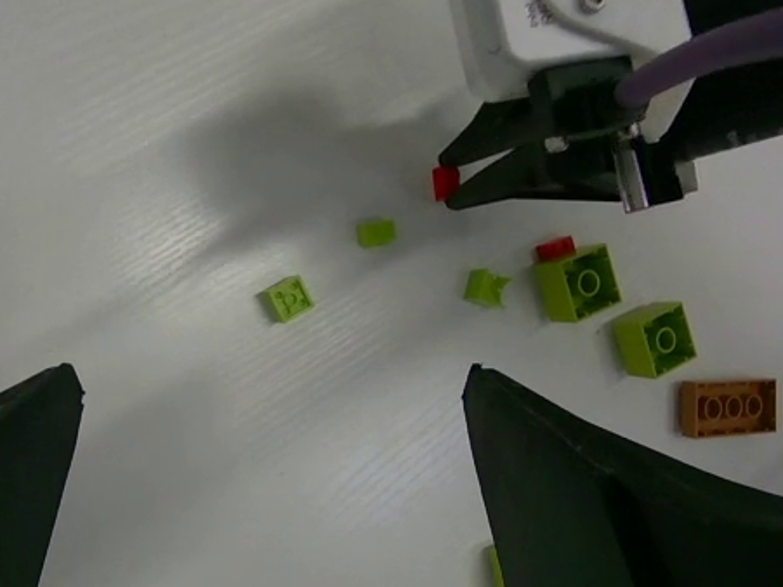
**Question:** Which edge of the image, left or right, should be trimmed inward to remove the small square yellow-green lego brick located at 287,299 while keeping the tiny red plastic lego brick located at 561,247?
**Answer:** left

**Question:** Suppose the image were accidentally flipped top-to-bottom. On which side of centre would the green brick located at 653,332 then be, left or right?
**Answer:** right

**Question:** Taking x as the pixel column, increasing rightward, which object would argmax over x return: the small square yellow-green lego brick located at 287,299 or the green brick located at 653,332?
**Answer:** the green brick

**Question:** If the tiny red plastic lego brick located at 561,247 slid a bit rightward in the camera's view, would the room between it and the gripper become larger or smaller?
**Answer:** larger

